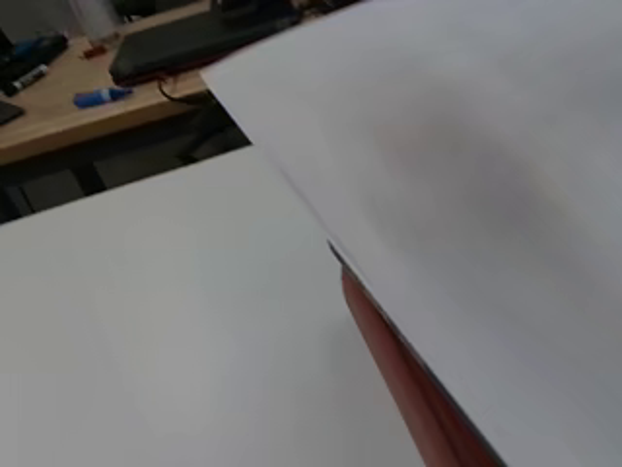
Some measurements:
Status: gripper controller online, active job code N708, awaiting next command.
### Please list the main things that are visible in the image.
White tabletop, white sheet-like object, reddish object, wooden desk, blue marker-like item, black items

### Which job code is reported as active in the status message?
N708

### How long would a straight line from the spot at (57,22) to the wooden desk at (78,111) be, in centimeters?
55.4 cm

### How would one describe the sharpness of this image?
Soft and somewhat blurry

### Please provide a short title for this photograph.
Cluttered Workspace Behind White Surfaces

